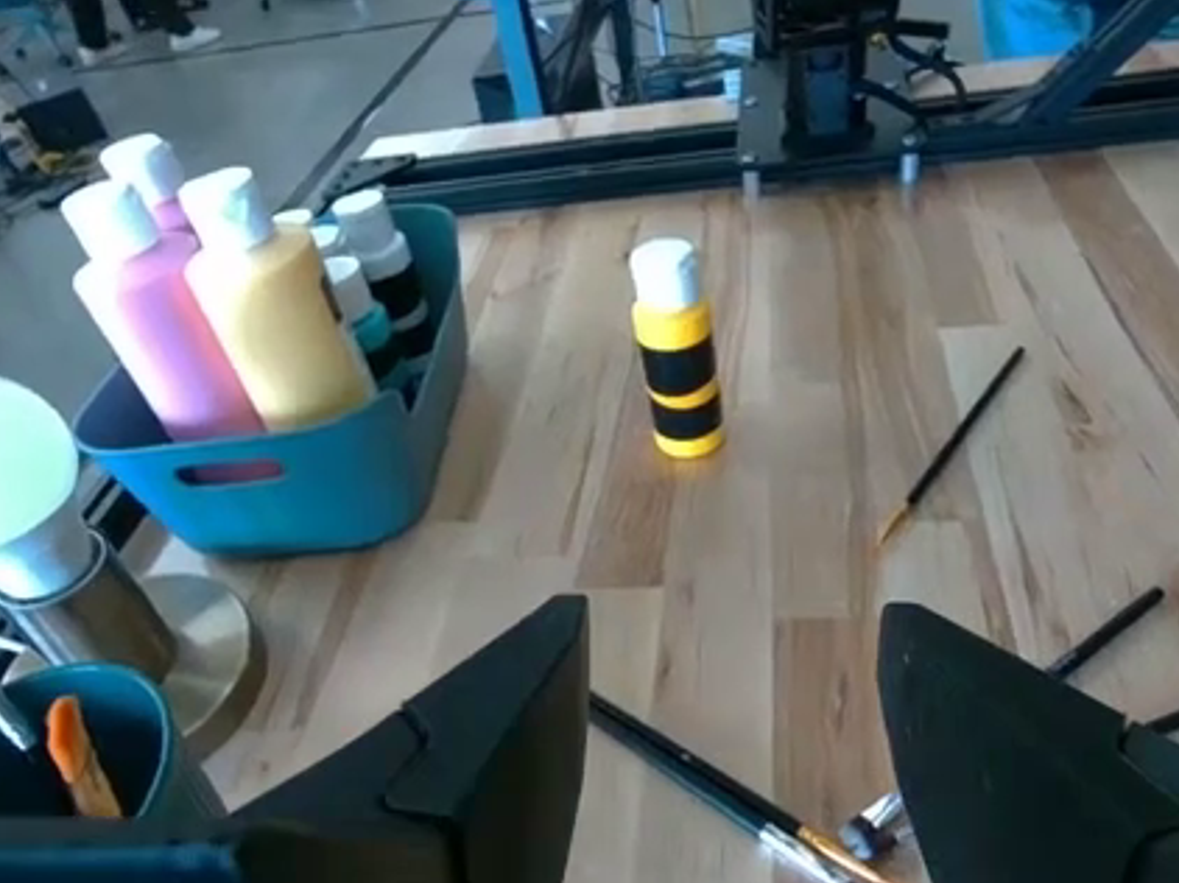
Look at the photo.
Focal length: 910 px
Tell me if the yellow bottle at [252, 272] is wider than 7cm.
A. No
B. Yes

A

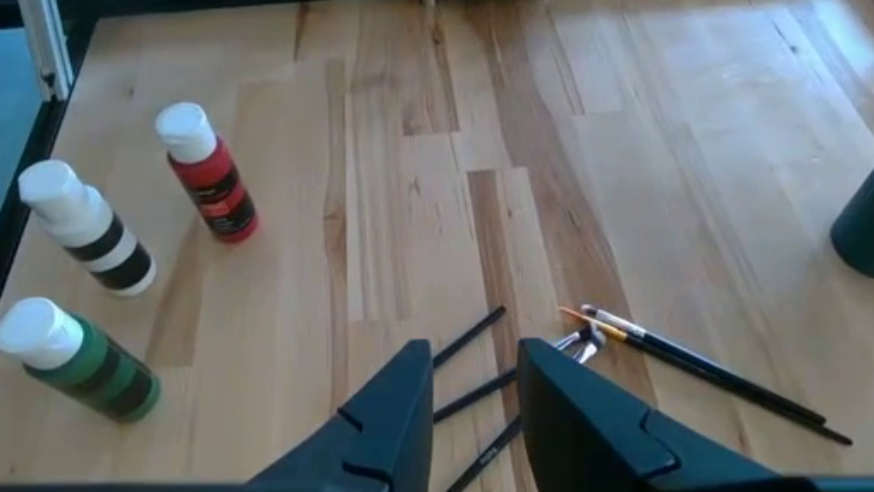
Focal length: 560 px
Tell me if the red bottle at [200, 159] is wider than 6.9cm.
A. No
B. Yes

A

